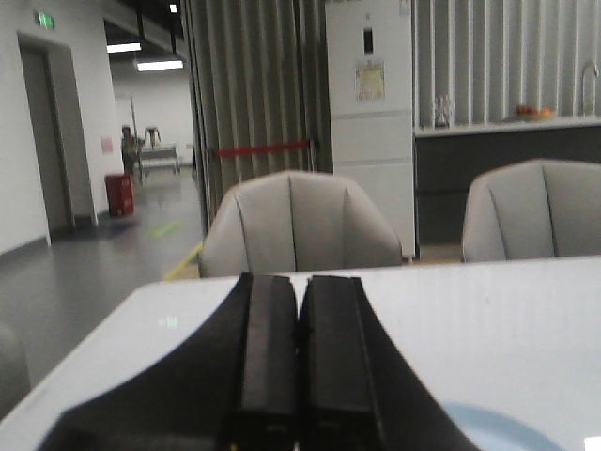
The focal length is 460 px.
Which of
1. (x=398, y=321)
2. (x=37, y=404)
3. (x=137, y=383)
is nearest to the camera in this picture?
(x=137, y=383)

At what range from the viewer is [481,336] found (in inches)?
23.43

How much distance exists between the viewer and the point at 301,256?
116.2cm

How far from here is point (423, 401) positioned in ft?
0.242

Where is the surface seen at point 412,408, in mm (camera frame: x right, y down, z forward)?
(17, 32, 72)

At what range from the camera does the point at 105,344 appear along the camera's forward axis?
64.3cm

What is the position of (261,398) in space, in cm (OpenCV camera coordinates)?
(-0.6, 3.1, 7.4)

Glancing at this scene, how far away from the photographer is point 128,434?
0.199ft

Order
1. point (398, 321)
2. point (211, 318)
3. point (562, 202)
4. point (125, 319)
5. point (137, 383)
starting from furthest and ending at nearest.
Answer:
point (562, 202) → point (125, 319) → point (398, 321) → point (211, 318) → point (137, 383)

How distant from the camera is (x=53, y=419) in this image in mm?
478

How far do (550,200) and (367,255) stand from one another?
0.438m

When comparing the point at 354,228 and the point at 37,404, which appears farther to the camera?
the point at 354,228

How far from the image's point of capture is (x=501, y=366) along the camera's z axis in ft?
1.720

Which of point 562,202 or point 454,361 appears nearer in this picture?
point 454,361

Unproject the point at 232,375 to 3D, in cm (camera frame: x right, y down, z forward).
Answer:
(-1.1, 2.8, 7.6)

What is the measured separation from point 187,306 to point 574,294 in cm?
61.0

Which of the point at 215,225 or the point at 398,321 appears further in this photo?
the point at 215,225

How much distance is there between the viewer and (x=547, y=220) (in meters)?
1.062

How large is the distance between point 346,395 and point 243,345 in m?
0.022

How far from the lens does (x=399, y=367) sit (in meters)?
0.082

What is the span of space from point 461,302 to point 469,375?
21.4 cm

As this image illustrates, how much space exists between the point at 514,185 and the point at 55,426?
3.744 ft

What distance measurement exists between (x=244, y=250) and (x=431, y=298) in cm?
51.0
